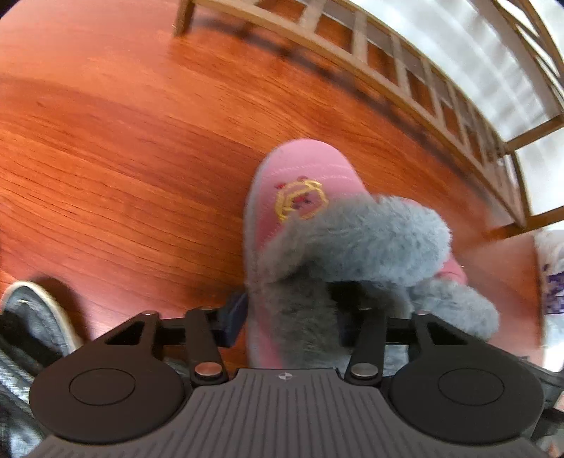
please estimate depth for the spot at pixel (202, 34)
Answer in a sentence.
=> Relative to the camera, the spot at pixel (202, 34) sits at a depth of 8.9 inches.
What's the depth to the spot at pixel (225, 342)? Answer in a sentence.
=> The depth at the spot at pixel (225, 342) is 3.7 inches.
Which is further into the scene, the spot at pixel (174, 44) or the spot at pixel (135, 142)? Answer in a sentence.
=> Of the spot at pixel (174, 44) and the spot at pixel (135, 142), the one farther from the camera is the spot at pixel (174, 44).
